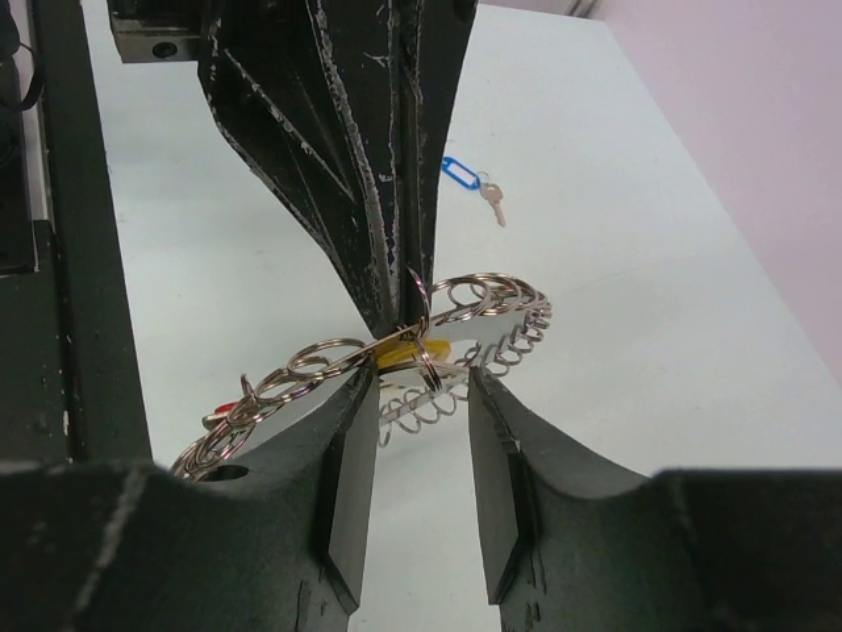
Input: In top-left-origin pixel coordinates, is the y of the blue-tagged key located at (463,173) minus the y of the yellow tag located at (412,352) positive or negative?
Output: negative
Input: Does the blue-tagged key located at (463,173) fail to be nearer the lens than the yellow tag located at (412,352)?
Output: yes
